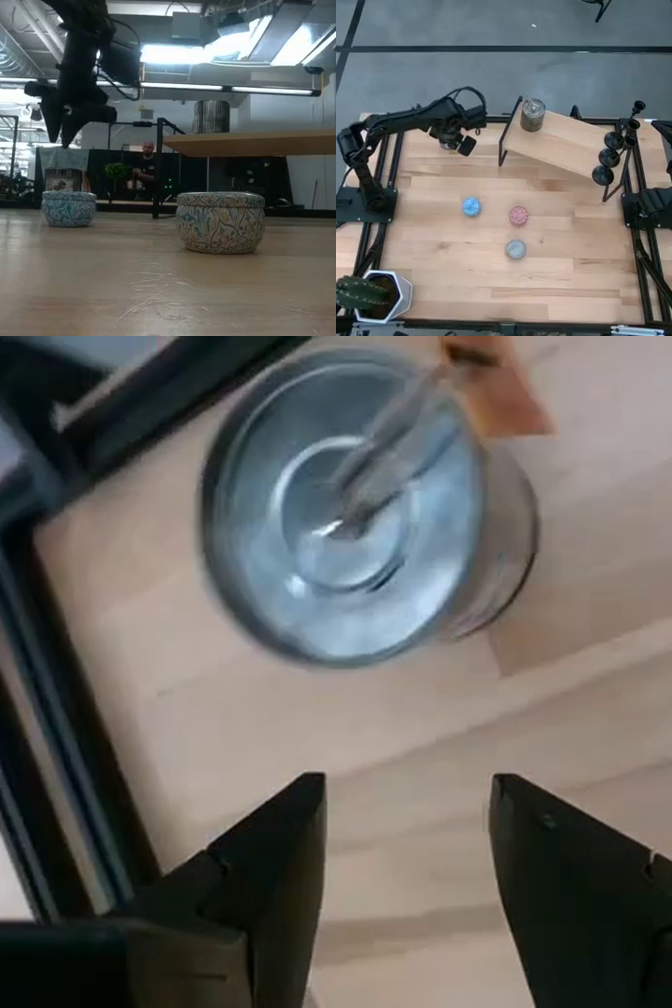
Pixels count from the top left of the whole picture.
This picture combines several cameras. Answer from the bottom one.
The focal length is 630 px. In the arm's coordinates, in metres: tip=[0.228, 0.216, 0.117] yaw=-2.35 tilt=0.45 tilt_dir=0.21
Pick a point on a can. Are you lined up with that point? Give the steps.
Can: at (363, 509)
Where the gripper would land: (511, 706)
Error right in the picture: about -0.029 m
Error up in the picture: about 0.060 m
Picture right, in the arm's axes = (cos(yaw), sin(yaw)) = (cos(-2.35), sin(-2.35)) = (-0.703, -0.711)
Picture up, in the arm's axes = (-sin(yaw), cos(yaw)) = (0.711, -0.703)
Move = error right * picture right + error up * picture up = -0.029 * (-0.703, -0.711) + 0.060 * (0.711, -0.703) = (0.063, -0.022) m
Goal = tip + move = (0.228, 0.216) + (0.063, -0.022) = (0.291, 0.194) m
Distance to move = sqrt(0.063^2 + (-0.022)^2) = 0.067 m
Lined up (within 0.02 m)? 0.067 >= 0.02, so no
